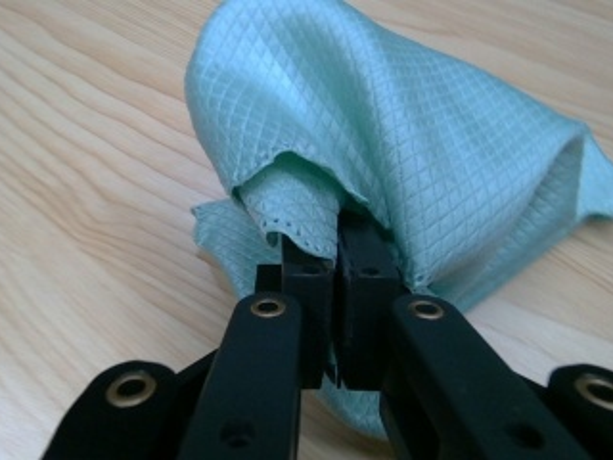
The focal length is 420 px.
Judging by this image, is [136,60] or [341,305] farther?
[136,60]

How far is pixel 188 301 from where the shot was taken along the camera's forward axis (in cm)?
12.6

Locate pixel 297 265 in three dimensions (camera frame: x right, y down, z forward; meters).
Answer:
(-0.002, 0.007, 0.082)

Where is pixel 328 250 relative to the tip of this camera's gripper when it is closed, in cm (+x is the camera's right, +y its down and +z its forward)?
(0.1, -0.2, -2.4)

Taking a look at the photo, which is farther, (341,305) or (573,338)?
(573,338)

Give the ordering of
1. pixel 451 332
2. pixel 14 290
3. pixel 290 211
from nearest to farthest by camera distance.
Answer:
pixel 451 332
pixel 290 211
pixel 14 290

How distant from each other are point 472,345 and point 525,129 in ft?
0.234

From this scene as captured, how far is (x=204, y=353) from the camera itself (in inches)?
4.67

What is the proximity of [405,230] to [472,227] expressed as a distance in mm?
16

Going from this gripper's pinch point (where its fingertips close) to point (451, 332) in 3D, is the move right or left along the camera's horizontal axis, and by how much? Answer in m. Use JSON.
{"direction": "right", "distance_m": 0.019}

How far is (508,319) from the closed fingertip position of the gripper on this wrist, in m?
0.064

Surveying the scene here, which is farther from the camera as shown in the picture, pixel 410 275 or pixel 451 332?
pixel 410 275

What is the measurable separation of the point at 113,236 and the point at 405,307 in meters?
0.102

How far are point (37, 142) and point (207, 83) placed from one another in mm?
100

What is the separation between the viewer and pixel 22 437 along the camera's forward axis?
10.5 cm

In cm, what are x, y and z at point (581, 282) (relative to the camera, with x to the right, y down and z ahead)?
(8.9, 1.7, 13.7)

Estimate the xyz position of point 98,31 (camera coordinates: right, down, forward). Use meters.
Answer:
(-0.097, -0.093, 0.189)

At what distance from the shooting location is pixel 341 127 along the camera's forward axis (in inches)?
3.86

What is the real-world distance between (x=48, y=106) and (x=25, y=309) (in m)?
0.087

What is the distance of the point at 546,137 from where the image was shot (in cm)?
10.9

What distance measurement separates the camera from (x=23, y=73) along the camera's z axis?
17.2 centimetres

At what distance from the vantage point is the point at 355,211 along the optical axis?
0.326 feet

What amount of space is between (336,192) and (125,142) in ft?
0.319

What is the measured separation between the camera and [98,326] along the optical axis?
120mm

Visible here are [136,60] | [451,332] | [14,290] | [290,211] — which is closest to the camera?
[451,332]

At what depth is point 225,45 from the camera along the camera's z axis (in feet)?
0.305

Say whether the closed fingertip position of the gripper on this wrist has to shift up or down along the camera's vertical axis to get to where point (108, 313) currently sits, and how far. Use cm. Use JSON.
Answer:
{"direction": "down", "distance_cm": 1.9}
